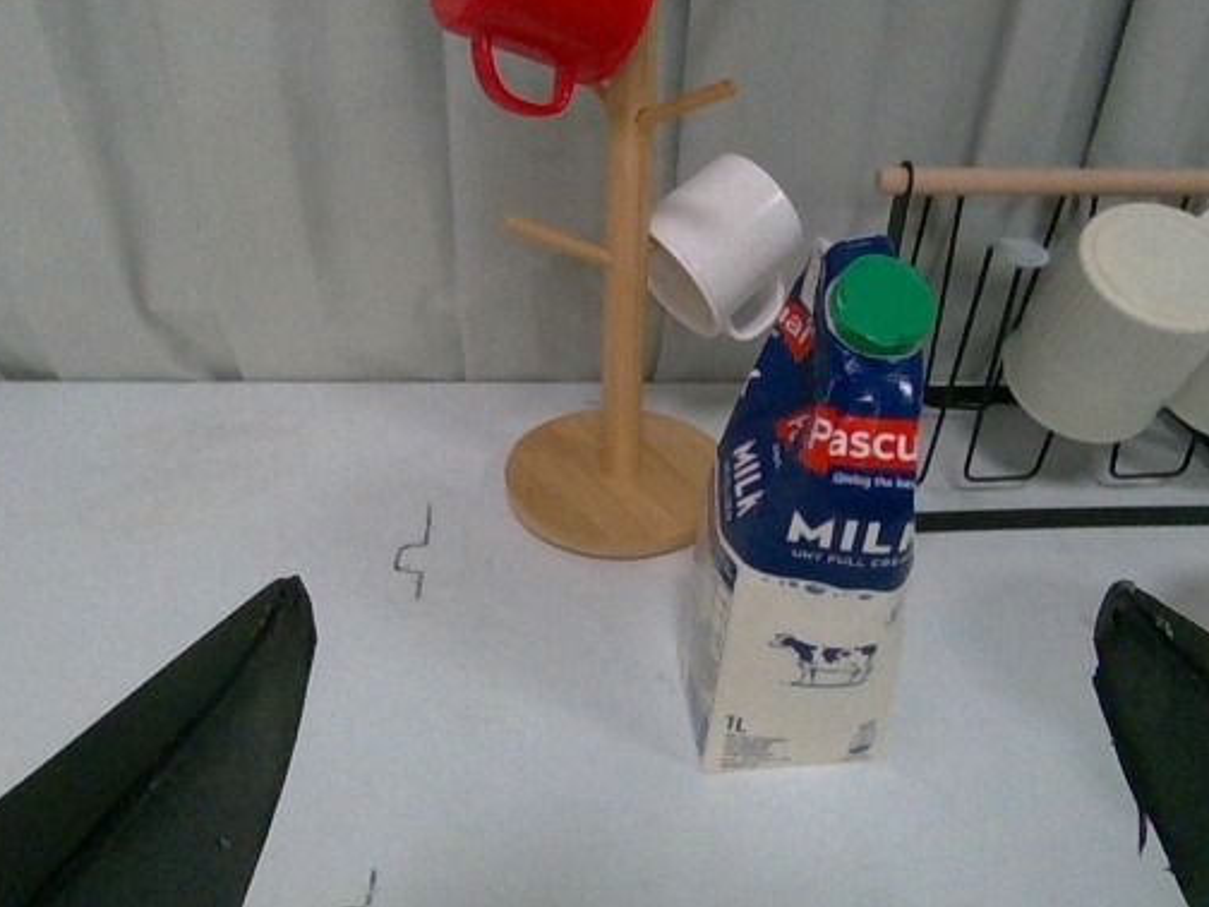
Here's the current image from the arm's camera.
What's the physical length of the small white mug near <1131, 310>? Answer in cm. 12 cm
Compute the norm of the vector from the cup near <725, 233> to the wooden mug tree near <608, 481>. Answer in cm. 15 cm
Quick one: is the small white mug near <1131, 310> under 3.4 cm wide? no
